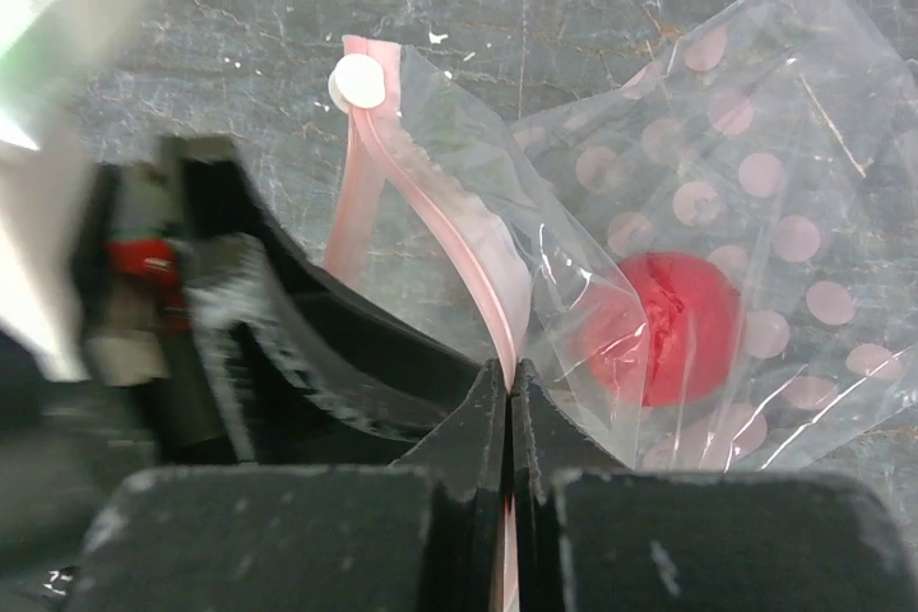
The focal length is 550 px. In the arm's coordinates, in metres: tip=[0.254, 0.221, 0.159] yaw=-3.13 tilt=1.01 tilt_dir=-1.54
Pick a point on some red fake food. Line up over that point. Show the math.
Red fake food: at (689, 298)
Spot straight below the gripper: (522, 372)
Offset right in the picture ≈ 0.088 m
Offset up in the picture ≈ 0.038 m
Picture right, in the arm's axes = (cos(yaw), sin(yaw)) = (cos(-3.13), sin(-3.13)) = (-1.000, -0.012)
Picture up, in the arm's axes = (-sin(yaw), cos(yaw)) = (0.012, -1.000)
Move = offset right * picture right + offset up * picture up = 0.088 * (-1.000, -0.012) + 0.038 * (0.012, -1.000) = (-0.088, -0.039) m
New position = tip + move = (0.254, 0.221) + (-0.088, -0.039) = (0.166, 0.182) m
Length of the move = sqrt((-0.088)^2 + (-0.039)^2) = 0.096 m
Already lined up (within 0.02 m)? 0.096 >= 0.02, so no
